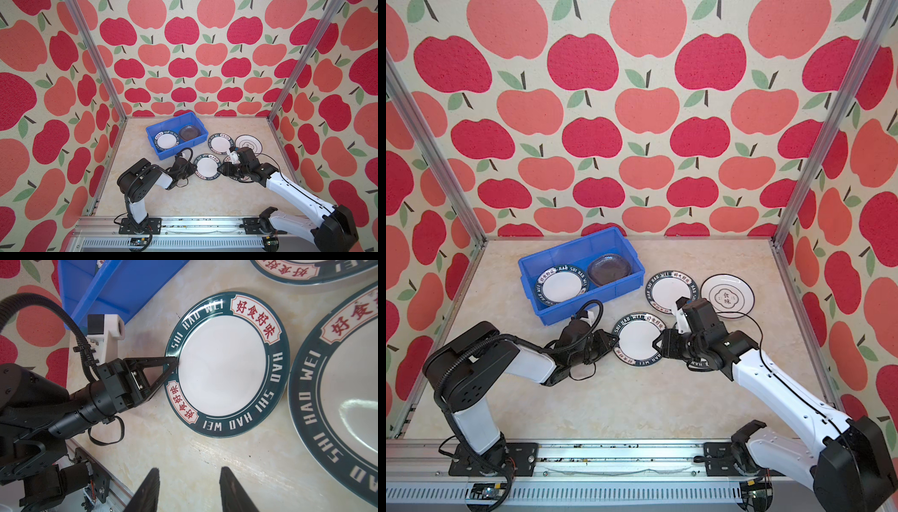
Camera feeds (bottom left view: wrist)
the plate at column 223, row 363 left-right offset (cm; positive means right)	+5
axial distance tip to the plate at column 223, row 363 (cm)	15
Gripper-view vertical move to the plate at column 223, row 363	up
